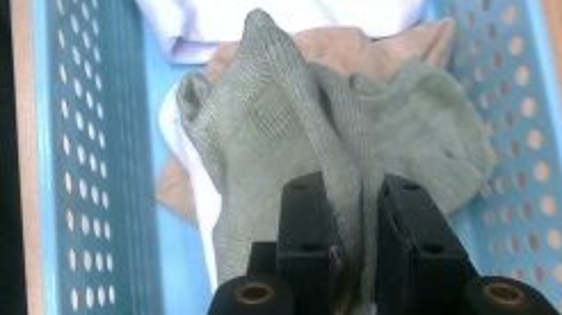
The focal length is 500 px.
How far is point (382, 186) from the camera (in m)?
0.102
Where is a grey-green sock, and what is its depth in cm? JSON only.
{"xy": [421, 112], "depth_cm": 25.0}
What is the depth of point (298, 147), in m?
0.103
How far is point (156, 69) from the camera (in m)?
0.273
